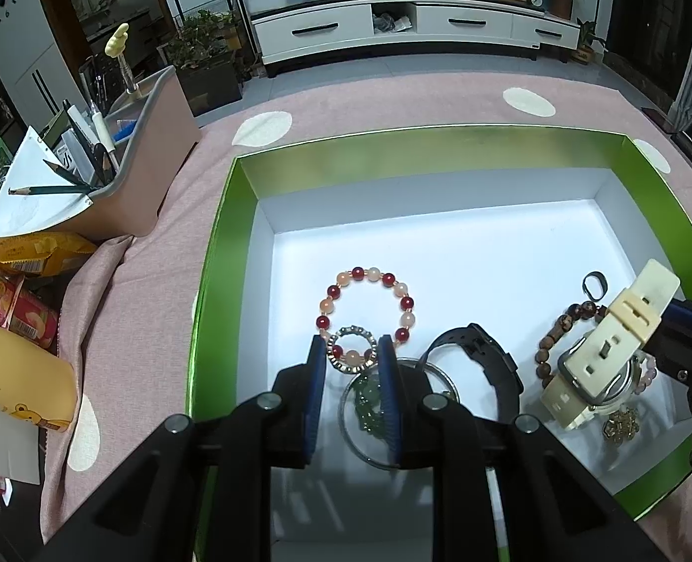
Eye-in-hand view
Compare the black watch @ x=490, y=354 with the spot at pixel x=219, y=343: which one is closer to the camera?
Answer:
The spot at pixel x=219, y=343
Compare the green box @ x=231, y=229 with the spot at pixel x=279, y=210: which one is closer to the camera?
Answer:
The green box @ x=231, y=229
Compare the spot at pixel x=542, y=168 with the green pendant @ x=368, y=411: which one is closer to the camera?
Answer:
The green pendant @ x=368, y=411
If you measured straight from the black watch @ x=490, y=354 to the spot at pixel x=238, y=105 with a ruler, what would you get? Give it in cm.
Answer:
155.8 cm
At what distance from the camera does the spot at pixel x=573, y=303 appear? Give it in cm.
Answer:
15.7 cm
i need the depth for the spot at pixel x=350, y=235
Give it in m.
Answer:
0.203 m
